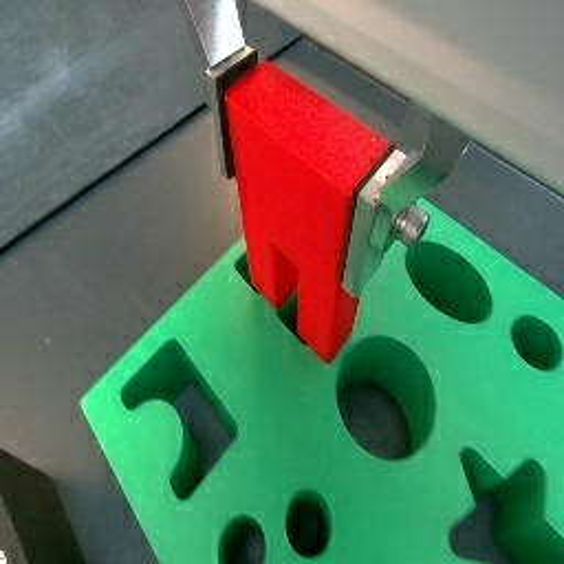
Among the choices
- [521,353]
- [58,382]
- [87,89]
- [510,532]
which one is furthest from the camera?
[87,89]

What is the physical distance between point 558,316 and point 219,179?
27.6 centimetres

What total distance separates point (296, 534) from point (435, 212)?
18.1cm

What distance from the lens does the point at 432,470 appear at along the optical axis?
6.54 inches

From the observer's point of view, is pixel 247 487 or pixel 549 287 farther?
pixel 549 287

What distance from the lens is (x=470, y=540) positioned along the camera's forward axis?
193 millimetres

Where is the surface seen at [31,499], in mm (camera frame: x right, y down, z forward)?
(-131, 88, 183)

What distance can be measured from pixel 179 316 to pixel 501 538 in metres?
0.206

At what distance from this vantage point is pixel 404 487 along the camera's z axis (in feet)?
0.536

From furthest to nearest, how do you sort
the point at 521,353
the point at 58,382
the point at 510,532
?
the point at 58,382 → the point at 521,353 → the point at 510,532

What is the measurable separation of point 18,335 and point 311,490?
0.805 ft

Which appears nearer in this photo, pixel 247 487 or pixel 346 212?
pixel 346 212

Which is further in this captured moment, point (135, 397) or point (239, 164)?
point (135, 397)

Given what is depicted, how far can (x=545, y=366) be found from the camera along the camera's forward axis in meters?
0.203

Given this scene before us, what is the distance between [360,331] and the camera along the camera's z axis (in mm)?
201

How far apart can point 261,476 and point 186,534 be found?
1.54 inches

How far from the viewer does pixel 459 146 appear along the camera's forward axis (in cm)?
8.6

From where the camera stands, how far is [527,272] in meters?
0.275

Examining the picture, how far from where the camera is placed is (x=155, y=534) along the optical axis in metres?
0.159

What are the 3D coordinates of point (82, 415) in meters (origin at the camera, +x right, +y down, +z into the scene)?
(-0.134, 0.070, 0.237)

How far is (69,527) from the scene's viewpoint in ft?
0.665

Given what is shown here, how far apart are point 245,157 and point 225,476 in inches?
4.51

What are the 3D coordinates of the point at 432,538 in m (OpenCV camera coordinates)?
(0.071, 0.087, 0.153)
